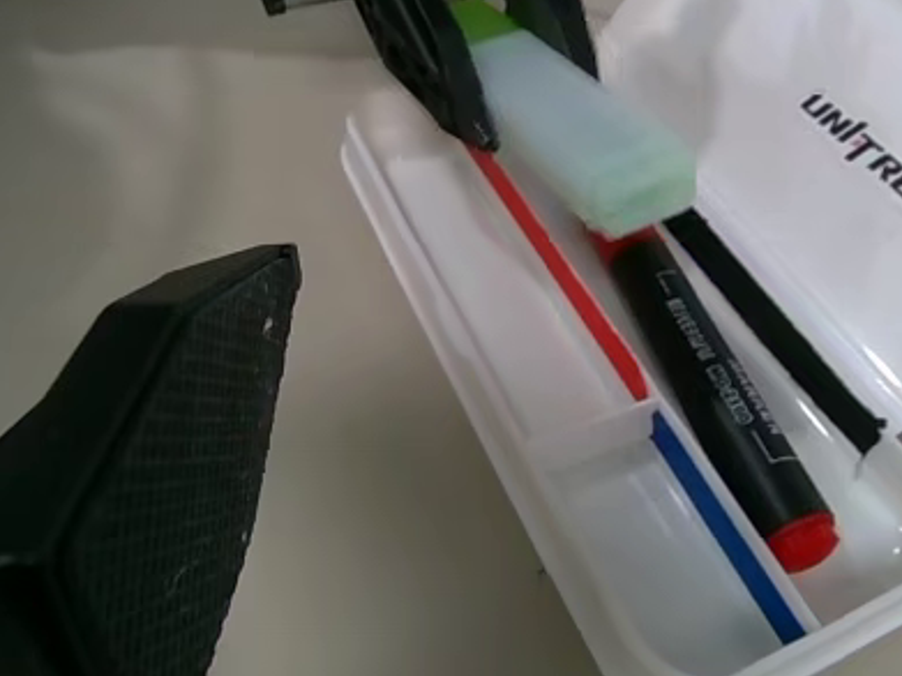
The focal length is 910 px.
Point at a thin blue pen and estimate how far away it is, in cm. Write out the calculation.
Location: (723, 536)
Edge pixels: (652, 420), (795, 641)
Span in the image = √((795 − 652)² + (641 − 420)²) = 263 px
Actual span ≈ 5.9 cm
Depth = focal length × actual span / span in the image = 910 × 5.9 / 263 = 20.4 cm
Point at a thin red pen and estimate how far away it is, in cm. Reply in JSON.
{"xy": [557, 257], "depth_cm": 26.1}
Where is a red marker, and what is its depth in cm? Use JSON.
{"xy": [734, 402], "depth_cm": 22.4}
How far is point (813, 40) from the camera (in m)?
0.281
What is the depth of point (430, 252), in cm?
27.3
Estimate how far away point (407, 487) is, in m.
0.217
